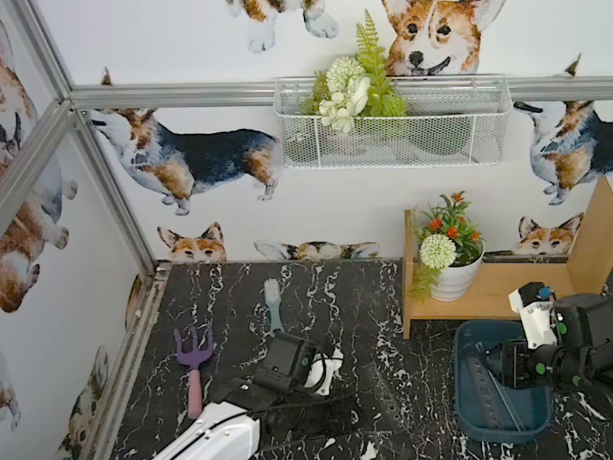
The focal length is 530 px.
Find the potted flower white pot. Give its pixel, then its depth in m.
(450, 251), 0.934 m
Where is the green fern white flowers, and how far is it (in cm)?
(348, 89), 81.4 cm
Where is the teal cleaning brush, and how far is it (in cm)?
(272, 286), 119.0 cm
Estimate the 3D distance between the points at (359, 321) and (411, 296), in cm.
19.3
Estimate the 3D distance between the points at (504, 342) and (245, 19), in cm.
66.5
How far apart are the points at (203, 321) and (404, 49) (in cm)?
67.7
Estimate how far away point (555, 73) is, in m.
0.95
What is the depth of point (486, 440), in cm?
94.8
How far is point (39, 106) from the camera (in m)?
0.88
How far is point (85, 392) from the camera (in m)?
1.00
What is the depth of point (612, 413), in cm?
58.6
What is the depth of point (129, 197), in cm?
112.4
